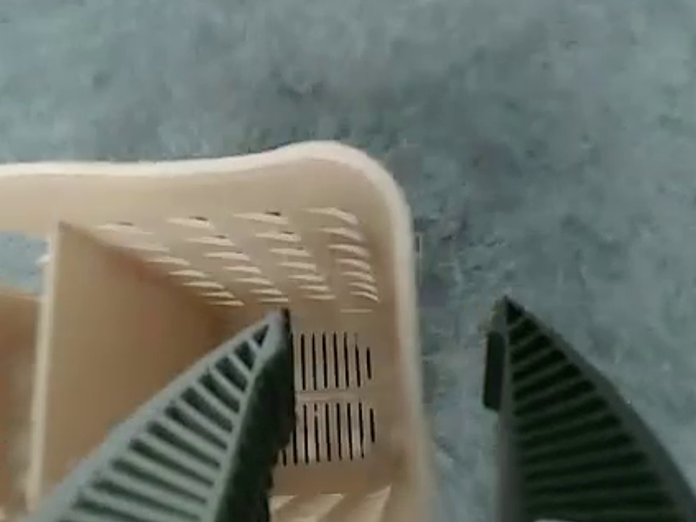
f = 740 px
- Depth reading at the spot at 257,139? Answer in centimeters. A rough figure will do. Answer in JSON.
- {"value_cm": 32}
- Depth reading at the spot at 5,104? Answer in centimeters. A rough figure will do. Answer in JSON.
- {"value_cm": 34}
- Depth reading at the spot at 454,325? Answer in centimeters. A rough figure will do. Answer in JSON.
- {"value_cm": 29}
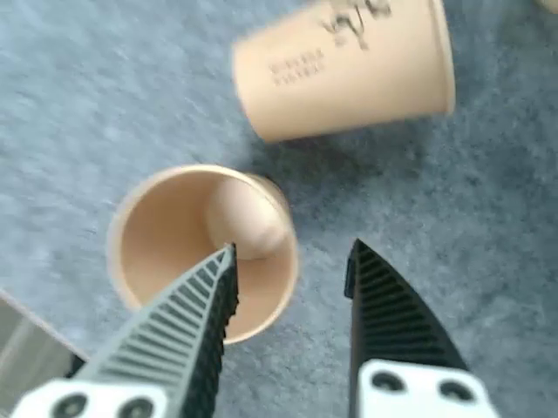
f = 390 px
- Depth reading at the spot at 445,282? Answer in centimeters. A rough figure will do. Answer in JSON.
- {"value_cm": 23}
- Depth reading at the spot at 207,145? Answer in centimeters. A rough figure will do. Answer in JSON.
- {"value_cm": 23}
- Depth reading at the spot at 60,231? Answer in centimeters. A rough figure will do. Answer in JSON.
- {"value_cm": 25}
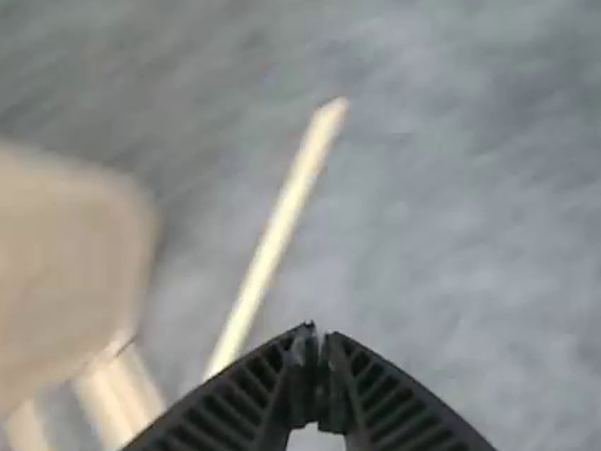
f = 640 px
- Depth reading at the spot at 352,198? Answer in centimeters. A rough figure will do. Answer in JSON.
- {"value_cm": 23}
- Depth reading at the spot at 142,371? Answer in centimeters. A rough figure will do. Answer in JSON.
- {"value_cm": 24}
- Depth reading at the spot at 174,373? Answer in centimeters. A rough figure will do. Answer in JSON.
- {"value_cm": 24}
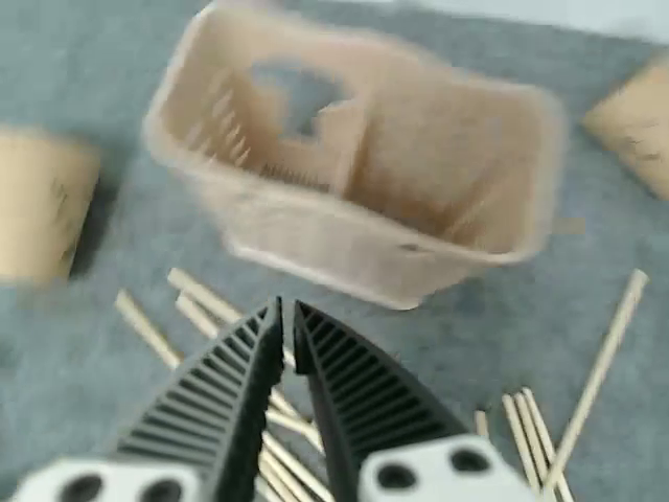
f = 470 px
- Depth reading at the spot at 547,217? Answer in centimeters. A rough figure will do. Answer in JSON.
- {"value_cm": 35}
- Depth reading at the spot at 574,27? Answer in centimeters. A rough figure will do. Answer in JSON.
- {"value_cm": 40}
- Depth reading at the spot at 457,302? Answer in centimeters. A rough figure will do. Answer in JSON.
- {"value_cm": 33}
